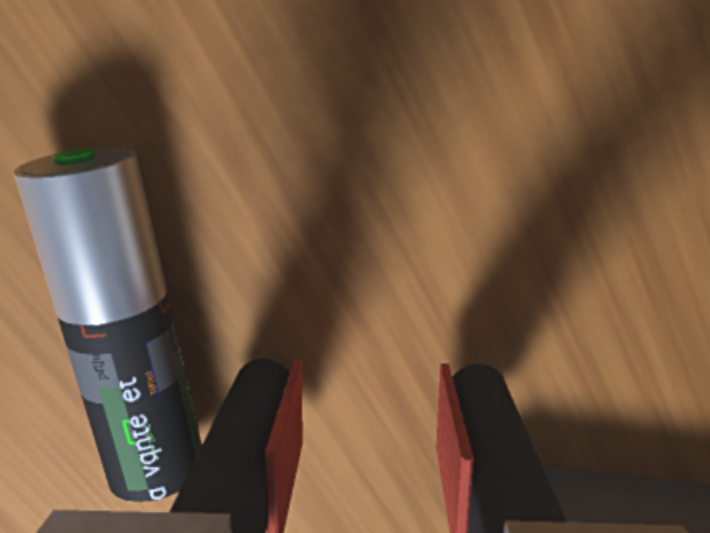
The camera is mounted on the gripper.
In terms of depth, which comes first from the camera: the spot at x=406, y=463 or the battery @ x=114, y=314?
The battery @ x=114, y=314
In terms of depth, which comes first from the camera: the spot at x=23, y=39 or the spot at x=416, y=407?
The spot at x=23, y=39
In terms of depth, which comes first from the camera: the spot at x=686, y=252 or the spot at x=242, y=85?
The spot at x=242, y=85
Roughly how far is the spot at x=686, y=252 from the battery @ x=114, y=314 in the actual scene in millimeters?
123 mm
How far from the camera would you say the spot at x=682, y=292 is in millimeters?
162 mm
